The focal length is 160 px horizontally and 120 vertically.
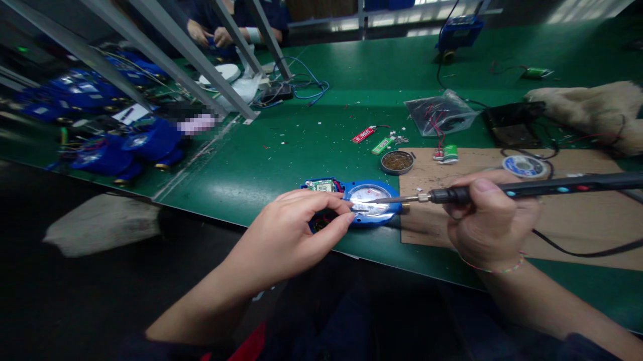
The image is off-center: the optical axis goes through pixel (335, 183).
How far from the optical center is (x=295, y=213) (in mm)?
133

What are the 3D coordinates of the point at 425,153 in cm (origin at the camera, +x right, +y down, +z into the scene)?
(21.2, -9.5, 36.8)

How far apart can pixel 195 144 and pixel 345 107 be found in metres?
0.54

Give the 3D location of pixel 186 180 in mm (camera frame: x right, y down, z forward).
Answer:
(-434, -11, 453)

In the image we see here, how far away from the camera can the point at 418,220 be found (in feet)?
0.95

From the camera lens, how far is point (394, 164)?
1.117 feet

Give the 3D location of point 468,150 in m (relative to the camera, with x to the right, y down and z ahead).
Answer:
(0.303, -0.100, 0.356)

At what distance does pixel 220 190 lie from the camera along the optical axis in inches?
16.16

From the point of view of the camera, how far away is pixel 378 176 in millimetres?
357

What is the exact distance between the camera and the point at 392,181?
1.123 feet

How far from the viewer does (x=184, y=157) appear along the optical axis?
512 millimetres

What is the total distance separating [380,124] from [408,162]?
0.20 metres

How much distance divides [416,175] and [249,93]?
0.76 m

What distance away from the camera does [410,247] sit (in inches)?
10.62

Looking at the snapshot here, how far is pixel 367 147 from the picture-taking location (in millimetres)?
405

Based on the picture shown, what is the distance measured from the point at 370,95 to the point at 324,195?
1.852ft
